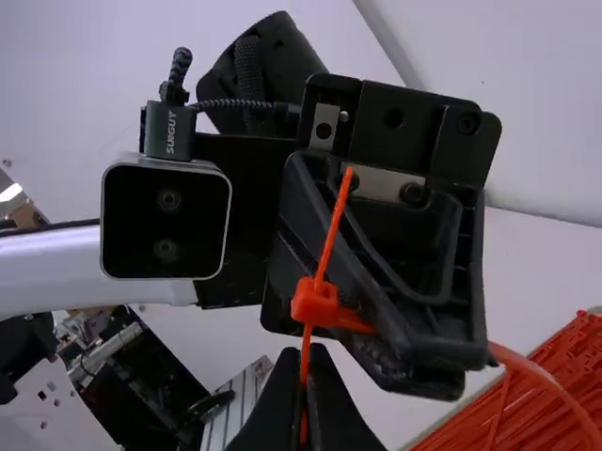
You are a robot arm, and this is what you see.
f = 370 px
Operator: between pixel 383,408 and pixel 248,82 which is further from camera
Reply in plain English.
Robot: Pixel 383,408, I'd say.
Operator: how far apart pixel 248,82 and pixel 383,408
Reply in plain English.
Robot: They're about 51.5 cm apart.
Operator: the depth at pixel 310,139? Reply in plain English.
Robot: It's roughly 13.8 cm from the lens.
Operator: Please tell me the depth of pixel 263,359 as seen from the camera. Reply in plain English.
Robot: Approximately 85.2 cm.
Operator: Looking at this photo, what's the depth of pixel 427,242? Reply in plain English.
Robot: Around 11.7 cm.
